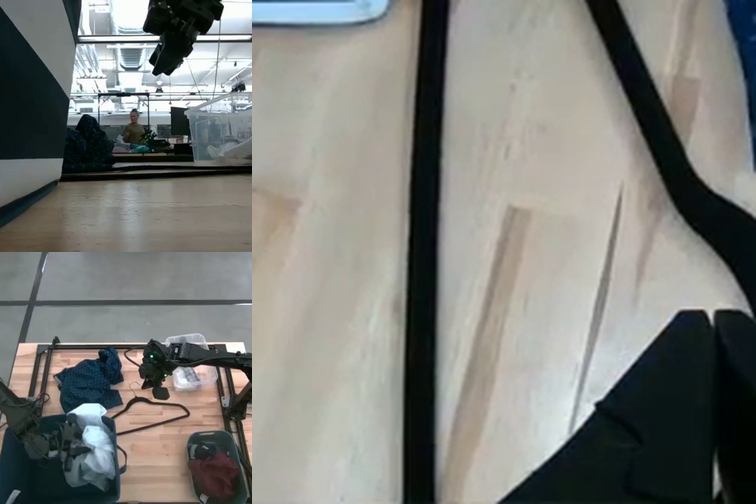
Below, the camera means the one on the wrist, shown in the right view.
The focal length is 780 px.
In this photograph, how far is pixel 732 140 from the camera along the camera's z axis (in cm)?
29.5

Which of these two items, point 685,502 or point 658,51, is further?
point 658,51

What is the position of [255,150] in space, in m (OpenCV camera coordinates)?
(-0.104, -0.044, 0.360)

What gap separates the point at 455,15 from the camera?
34.5cm

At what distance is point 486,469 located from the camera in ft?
0.983

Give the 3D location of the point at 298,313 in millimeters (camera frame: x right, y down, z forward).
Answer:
(-80, 24, 336)

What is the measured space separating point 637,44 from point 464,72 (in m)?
0.074

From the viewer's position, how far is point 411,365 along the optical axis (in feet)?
1.025

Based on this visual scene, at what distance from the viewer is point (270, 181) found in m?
0.354

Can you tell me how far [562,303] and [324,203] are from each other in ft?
0.364

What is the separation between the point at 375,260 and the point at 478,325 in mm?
52

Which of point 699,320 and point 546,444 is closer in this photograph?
point 699,320

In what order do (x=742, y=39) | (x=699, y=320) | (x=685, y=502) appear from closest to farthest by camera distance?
(x=685, y=502)
(x=699, y=320)
(x=742, y=39)

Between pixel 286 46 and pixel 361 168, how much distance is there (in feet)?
0.234

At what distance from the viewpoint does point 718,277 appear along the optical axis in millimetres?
286

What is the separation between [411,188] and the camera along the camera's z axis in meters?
0.330

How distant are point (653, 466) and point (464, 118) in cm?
27.9

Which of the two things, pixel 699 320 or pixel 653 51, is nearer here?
pixel 699 320

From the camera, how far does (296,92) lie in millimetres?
360

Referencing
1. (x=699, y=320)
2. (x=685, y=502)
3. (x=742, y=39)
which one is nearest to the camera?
(x=685, y=502)

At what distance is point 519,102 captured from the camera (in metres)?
0.326

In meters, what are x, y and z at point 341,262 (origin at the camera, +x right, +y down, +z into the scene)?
(-0.063, 0.004, 0.335)

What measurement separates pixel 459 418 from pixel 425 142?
112 mm
